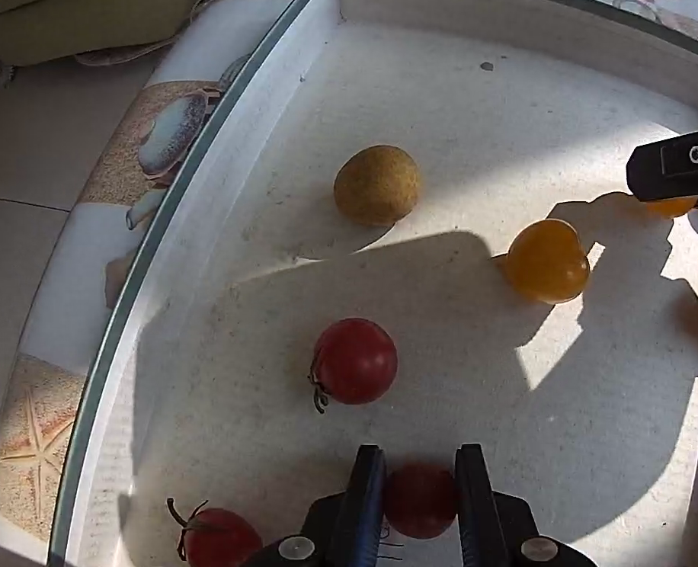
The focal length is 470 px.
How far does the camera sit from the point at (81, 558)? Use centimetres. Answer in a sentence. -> Along the camera's viewing axis, the point at (81, 558) is 10.8 centimetres out.
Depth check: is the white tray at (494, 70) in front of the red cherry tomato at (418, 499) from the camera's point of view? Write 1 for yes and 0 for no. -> 0
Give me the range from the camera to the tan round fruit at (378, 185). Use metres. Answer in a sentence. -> The tan round fruit at (378, 185) lies at roughly 0.135 metres from the camera.
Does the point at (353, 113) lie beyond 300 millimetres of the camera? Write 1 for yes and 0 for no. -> 0
